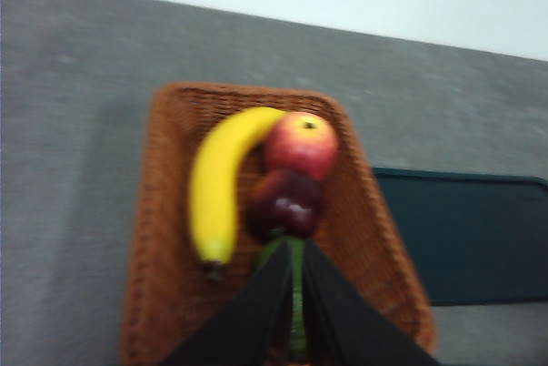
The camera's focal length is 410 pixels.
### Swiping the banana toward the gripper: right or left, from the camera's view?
right

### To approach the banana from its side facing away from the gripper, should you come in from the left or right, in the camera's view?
left

